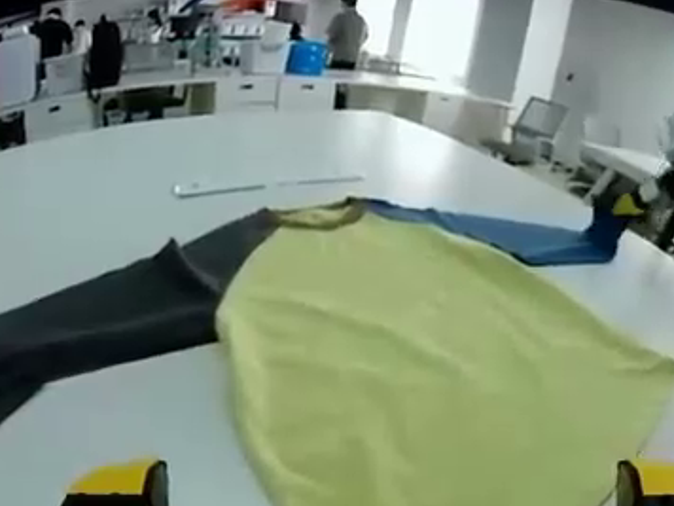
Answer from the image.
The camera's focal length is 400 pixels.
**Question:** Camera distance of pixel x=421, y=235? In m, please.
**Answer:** 0.46 m.

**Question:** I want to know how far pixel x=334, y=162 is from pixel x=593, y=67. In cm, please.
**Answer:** 478 cm.

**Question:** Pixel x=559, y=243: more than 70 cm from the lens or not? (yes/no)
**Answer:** No.

